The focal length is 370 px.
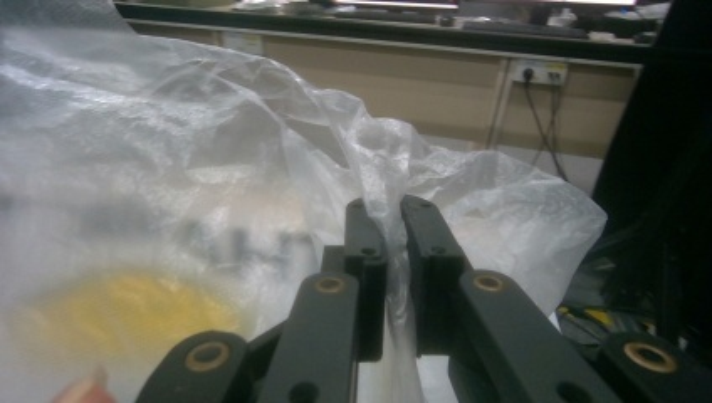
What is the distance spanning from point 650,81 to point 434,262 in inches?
47.49

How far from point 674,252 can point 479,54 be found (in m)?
0.91

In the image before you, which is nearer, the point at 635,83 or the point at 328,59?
the point at 635,83

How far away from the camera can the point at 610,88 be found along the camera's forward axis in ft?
4.31

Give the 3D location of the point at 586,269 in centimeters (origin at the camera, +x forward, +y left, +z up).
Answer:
(129.5, -82.6, -24.2)

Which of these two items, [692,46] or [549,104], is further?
[549,104]

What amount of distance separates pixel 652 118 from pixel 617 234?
1.227 ft

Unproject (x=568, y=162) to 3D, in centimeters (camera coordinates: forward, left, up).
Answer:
(143.7, -84.3, 15.7)

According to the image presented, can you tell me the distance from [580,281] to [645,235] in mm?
300

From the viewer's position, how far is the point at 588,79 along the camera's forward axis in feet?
4.32

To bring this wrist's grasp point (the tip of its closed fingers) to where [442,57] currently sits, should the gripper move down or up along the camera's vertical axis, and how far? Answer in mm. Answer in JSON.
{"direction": "up", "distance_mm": 577}

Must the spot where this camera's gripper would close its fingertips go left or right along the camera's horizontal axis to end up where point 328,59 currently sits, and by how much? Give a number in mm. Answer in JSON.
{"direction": "left", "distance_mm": 125}

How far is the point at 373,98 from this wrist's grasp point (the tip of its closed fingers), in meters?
1.56

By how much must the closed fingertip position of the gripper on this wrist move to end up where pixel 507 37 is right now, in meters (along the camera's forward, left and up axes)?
(0.879, -0.408, 0.455)

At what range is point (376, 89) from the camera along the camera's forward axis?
5.168 ft

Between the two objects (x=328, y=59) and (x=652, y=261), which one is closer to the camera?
(x=652, y=261)

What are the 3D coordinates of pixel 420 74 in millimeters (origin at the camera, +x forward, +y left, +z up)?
(1497, -267, 522)

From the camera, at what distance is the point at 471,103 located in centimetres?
151.2

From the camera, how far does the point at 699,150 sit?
3.006ft

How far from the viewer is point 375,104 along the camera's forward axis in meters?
1.61

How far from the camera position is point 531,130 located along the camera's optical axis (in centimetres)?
146.7

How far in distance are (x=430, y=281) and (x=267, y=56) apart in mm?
1709

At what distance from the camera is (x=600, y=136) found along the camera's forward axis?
1.40 meters

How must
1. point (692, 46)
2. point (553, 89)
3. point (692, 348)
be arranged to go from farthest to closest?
point (553, 89) → point (692, 348) → point (692, 46)

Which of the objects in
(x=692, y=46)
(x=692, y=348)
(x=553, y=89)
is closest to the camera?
(x=692, y=46)

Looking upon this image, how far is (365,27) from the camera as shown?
109.2 centimetres

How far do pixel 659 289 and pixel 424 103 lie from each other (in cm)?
103.0
